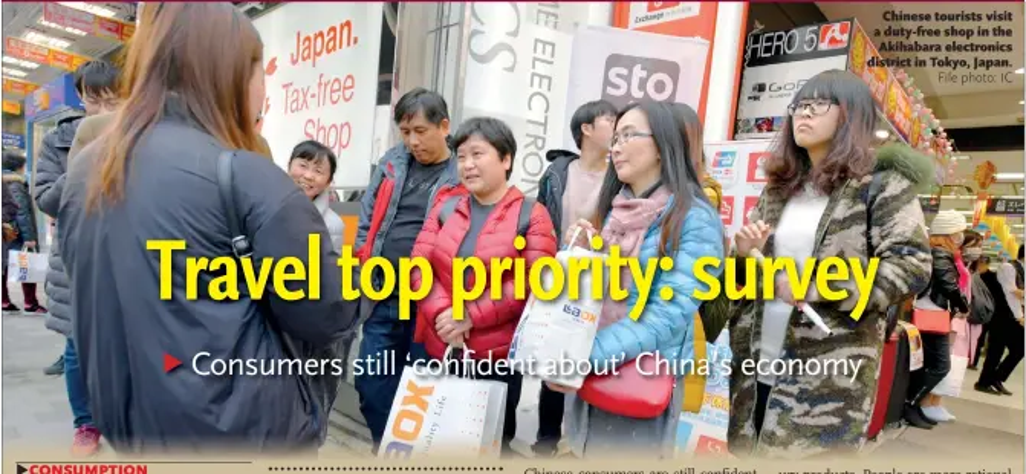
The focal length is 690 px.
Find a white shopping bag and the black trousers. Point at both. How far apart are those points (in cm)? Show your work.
White shopping bag: pixel (560, 326), depth ≈ 178.4 cm
Black trousers: pixel (930, 366), depth ≈ 468.9 cm
Difference across the image ≈ 277.5 cm
Depth difference = 468.9 - 178.4 = 290.5 cm
Straight-line distance = √(difference across the image² + depth difference²) = √(277.5² + 290.5²) = 401.7 cm
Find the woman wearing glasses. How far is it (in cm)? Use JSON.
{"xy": [823, 227], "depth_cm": 191.3}
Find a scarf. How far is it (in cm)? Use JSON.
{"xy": [629, 239], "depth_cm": 190.9}
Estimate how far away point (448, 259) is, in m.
2.335
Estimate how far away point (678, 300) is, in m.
1.853
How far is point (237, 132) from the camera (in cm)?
150.2
